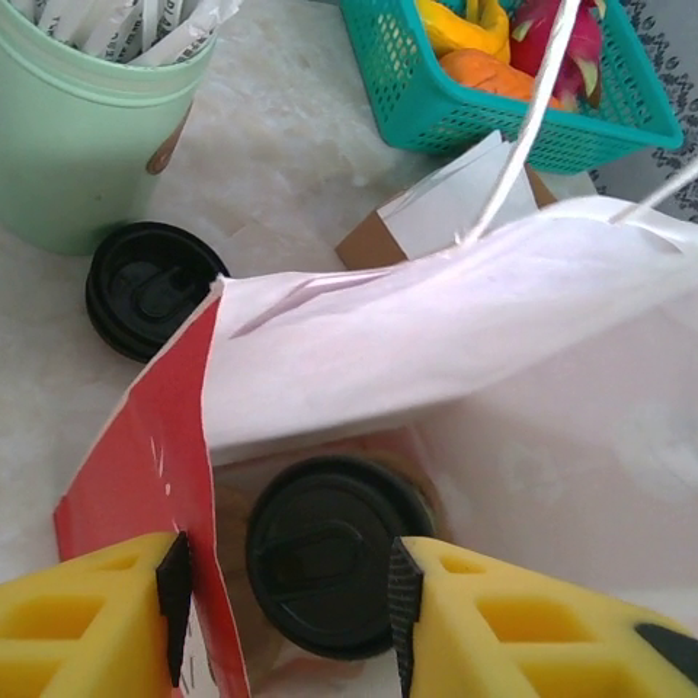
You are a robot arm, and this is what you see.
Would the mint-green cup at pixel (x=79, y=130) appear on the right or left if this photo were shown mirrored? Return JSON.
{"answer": "right"}
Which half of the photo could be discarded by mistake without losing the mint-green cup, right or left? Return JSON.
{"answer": "right"}
